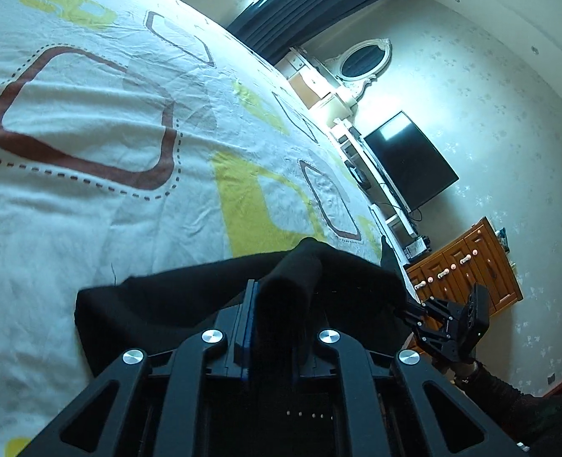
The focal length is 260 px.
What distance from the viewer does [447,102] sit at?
190.4 cm

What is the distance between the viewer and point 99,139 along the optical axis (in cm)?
17.3

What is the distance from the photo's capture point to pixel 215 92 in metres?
0.440

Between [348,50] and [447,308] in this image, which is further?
[348,50]

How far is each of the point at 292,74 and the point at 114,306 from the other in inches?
120.72

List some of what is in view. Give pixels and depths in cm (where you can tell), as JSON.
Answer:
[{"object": "oval mirror", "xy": [362, 62]}, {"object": "pants", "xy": [290, 282]}, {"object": "wooden dresser", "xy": [471, 269], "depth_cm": 137.5}, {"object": "bed", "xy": [84, 202], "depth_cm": 14.1}, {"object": "TV", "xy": [407, 160], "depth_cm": 190.2}]

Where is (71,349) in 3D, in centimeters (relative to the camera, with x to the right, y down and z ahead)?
(-10.7, 6.4, 8.9)

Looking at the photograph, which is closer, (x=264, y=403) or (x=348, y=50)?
(x=264, y=403)

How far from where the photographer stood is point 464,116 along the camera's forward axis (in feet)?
5.894

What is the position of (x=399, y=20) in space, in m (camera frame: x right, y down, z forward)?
(1.549, -2.632, 2.232)

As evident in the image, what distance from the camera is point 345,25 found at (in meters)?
2.630

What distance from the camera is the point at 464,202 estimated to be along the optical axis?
1775mm

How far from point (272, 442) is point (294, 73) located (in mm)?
3106

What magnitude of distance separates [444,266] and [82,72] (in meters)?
1.926

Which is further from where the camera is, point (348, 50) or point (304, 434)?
point (348, 50)

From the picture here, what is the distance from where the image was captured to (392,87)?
2272mm

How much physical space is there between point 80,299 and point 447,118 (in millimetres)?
2690

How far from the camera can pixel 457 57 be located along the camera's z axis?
71.06 inches
